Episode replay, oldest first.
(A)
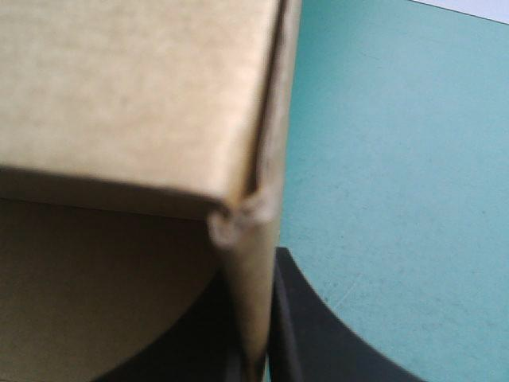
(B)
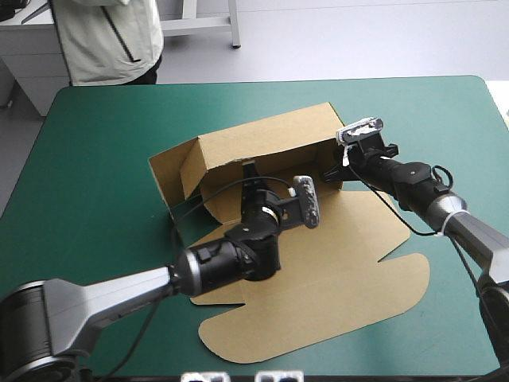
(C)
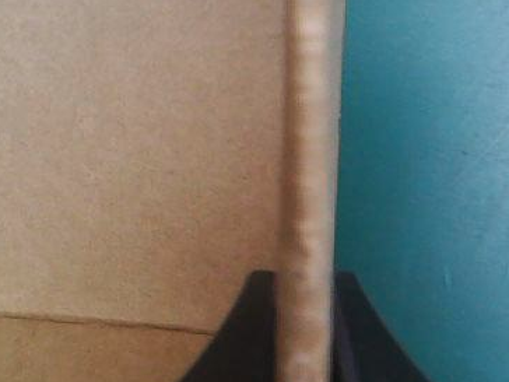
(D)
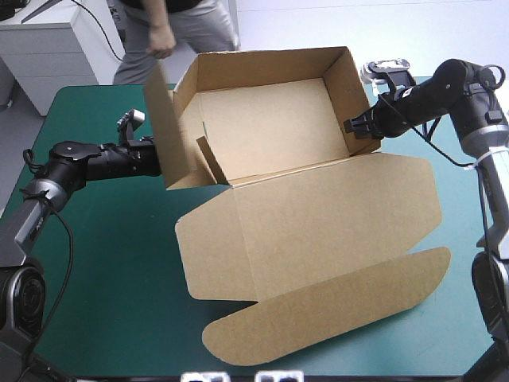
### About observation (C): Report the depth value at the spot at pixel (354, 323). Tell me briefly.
10.1 cm.

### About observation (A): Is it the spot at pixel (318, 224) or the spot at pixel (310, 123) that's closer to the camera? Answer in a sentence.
That's the spot at pixel (318, 224).

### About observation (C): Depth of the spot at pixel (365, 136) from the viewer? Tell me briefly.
32.0 cm or so.

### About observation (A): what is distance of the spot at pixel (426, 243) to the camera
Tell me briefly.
About 23.8 cm.

